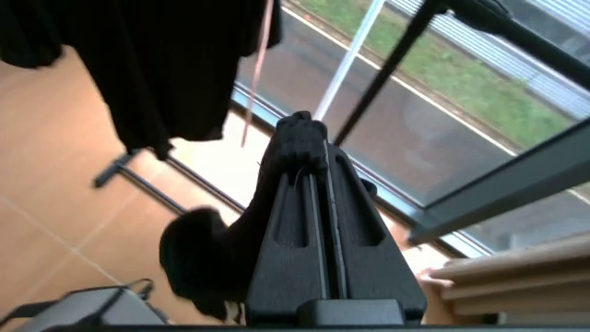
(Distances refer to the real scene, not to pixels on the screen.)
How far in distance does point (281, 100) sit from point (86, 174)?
3.070ft

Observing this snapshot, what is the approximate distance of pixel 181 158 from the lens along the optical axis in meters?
1.349

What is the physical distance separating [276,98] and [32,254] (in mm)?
1187

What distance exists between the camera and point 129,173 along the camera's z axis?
1294 mm

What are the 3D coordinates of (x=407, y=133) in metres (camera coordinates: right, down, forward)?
(0.462, -0.143, 1.187)

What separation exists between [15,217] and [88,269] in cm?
36.2

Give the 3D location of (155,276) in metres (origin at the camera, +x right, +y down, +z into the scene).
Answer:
(-0.531, 0.414, 1.137)

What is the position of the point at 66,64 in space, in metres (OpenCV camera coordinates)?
(-1.133, -0.527, 1.458)

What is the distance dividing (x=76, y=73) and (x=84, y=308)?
45.48 inches

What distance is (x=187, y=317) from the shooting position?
3.607 feet

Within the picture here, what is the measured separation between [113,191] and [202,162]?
38.2 cm

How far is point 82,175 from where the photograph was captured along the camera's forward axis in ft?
4.092

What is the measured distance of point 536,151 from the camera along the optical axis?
2.984 feet

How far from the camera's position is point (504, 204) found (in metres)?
0.915

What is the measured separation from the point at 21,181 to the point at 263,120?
1052 mm

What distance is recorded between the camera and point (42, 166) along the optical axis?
4.040 feet

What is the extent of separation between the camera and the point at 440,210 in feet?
4.029

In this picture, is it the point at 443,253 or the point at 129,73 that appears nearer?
the point at 129,73

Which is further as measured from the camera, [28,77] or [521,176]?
[28,77]

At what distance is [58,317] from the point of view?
0.833 meters
